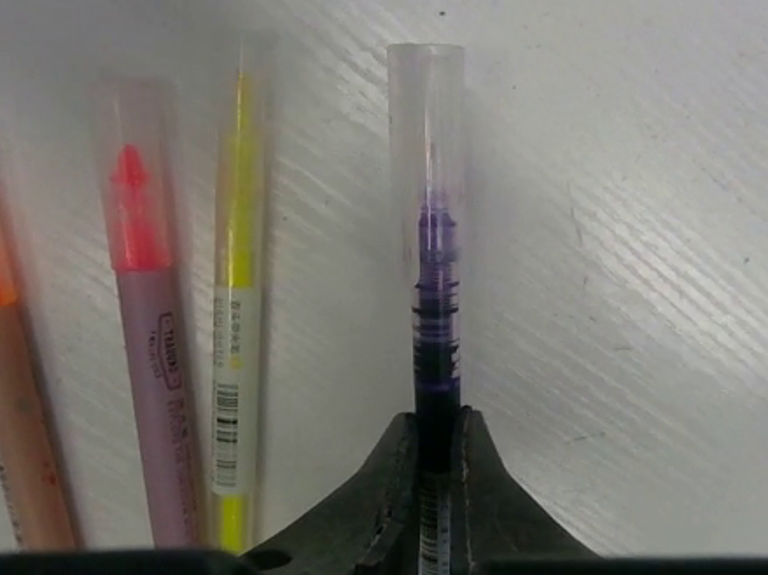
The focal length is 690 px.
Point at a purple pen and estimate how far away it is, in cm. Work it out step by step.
Location: (130, 124)
Edges: (120, 316), (181, 310)
Size in the image = √((181 − 120)² + (316 − 310)²) = 61 px
Physical size ≈ 1.3 cm
Depth = focal length × physical size / size in the image = 690 × 1.3 / 61 = 14.7 cm
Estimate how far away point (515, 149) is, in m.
0.152
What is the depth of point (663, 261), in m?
0.159
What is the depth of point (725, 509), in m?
0.173
